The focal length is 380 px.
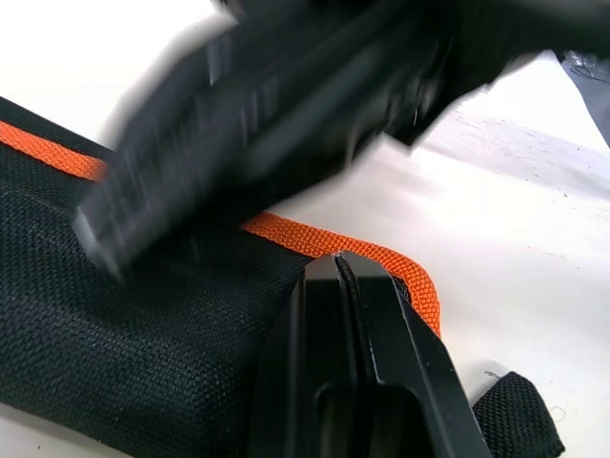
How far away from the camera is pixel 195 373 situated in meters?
0.070

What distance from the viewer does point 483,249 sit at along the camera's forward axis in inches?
5.49

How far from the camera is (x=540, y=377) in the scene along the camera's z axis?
10.7 centimetres

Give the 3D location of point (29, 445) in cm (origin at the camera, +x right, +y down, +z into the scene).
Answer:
(-5.2, 4.1, 7.0)

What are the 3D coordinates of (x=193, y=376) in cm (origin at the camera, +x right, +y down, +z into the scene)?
(-2.1, 2.8, 6.9)

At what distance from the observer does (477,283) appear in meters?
0.126

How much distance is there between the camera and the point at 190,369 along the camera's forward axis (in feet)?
0.229

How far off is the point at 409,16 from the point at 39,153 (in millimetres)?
99

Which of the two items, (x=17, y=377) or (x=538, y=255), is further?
(x=538, y=255)

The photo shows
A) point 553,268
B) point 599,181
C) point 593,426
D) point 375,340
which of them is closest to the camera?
point 375,340

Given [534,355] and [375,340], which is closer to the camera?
[375,340]

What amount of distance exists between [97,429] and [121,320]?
19 mm

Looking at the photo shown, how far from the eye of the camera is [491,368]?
10.4 centimetres

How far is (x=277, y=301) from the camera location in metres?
0.092

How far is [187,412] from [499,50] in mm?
93

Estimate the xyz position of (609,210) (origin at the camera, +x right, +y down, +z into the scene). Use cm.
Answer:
(15.7, -0.8, 19.0)

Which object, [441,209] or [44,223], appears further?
[441,209]

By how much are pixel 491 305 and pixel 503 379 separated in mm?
27

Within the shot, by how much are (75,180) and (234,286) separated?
52mm

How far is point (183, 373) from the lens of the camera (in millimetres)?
69

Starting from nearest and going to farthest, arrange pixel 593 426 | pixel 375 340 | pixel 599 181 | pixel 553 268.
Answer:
pixel 375 340
pixel 593 426
pixel 553 268
pixel 599 181

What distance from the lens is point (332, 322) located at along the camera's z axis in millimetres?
65
